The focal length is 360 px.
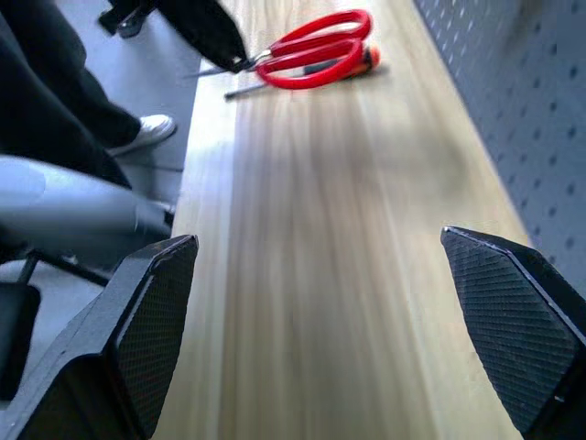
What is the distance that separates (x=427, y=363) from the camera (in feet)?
0.778

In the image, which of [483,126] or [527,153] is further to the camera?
[483,126]

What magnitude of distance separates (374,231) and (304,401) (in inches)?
5.53

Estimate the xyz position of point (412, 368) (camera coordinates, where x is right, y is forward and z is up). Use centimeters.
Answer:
(8.2, 23.7, -9.8)

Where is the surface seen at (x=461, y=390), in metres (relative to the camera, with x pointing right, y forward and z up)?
(0.110, 0.225, -0.107)

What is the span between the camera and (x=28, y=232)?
359 mm

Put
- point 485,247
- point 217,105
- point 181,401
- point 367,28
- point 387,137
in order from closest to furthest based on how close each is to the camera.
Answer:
point 485,247
point 181,401
point 367,28
point 387,137
point 217,105

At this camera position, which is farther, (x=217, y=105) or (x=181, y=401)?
(x=217, y=105)

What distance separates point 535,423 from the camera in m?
0.067

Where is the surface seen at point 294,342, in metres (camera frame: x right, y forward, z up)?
(0.005, 0.261, -0.088)

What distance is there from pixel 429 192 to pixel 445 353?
137 mm

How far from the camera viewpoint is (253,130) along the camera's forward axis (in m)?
0.392

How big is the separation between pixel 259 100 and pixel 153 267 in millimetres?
375

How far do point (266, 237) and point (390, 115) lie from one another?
186mm

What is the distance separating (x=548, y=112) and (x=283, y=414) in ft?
0.905

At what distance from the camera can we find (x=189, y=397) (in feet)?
0.830

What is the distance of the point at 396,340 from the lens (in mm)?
249

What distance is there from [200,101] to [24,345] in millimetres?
510

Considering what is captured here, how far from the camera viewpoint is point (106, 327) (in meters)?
0.060

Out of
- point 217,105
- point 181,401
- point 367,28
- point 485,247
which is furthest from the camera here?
point 217,105

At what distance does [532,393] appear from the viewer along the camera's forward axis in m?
0.067

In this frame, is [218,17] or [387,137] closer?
[218,17]

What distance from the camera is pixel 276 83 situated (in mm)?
319
